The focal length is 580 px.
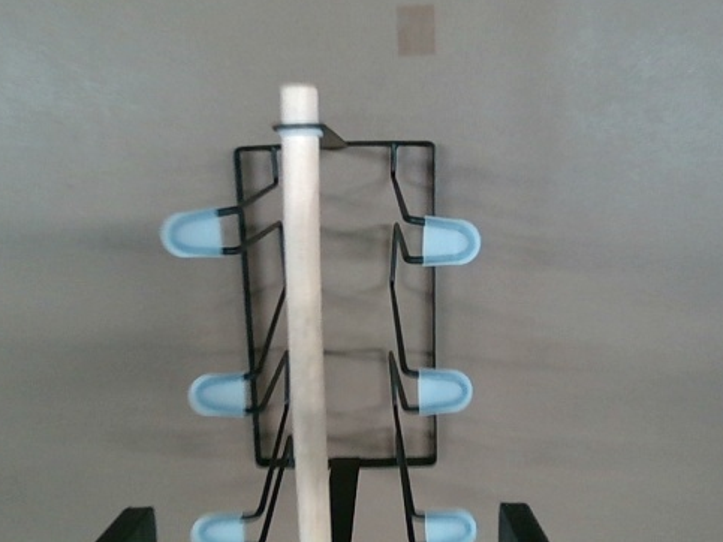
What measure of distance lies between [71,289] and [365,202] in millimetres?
216

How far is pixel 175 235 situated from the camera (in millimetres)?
243

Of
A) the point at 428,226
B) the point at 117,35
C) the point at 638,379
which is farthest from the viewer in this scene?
the point at 638,379

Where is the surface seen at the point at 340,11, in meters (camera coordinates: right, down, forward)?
(-0.013, -0.162, 0.369)

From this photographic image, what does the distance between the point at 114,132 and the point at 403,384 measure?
0.26m

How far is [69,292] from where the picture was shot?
0.41 m

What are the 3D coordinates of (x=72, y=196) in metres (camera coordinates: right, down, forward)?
(-0.196, -0.050, 0.396)

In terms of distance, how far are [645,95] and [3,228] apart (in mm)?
437

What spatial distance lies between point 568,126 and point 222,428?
317 millimetres

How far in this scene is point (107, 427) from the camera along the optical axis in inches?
16.72

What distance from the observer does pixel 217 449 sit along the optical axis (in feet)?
1.39

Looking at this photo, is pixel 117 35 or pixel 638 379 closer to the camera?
pixel 117 35

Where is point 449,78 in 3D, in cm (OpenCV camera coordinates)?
(5.6, -12.2, 37.3)

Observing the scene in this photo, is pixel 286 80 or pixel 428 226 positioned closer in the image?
pixel 428 226

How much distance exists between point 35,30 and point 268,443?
12.51 inches

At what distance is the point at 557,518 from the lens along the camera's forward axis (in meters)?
0.42

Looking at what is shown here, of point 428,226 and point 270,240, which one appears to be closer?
point 428,226

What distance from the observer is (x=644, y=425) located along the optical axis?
40.7 centimetres

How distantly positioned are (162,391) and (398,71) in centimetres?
27.6

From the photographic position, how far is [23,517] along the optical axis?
1.445ft

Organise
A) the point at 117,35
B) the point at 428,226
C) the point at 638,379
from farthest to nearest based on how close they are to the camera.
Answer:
the point at 638,379, the point at 117,35, the point at 428,226

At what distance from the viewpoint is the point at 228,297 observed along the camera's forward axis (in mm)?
404

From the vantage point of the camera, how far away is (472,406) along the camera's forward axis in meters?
0.41
